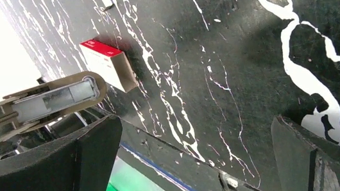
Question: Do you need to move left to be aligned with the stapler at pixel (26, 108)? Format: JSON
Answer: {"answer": true}

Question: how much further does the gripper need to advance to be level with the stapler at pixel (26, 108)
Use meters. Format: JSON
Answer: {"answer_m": 0.025}

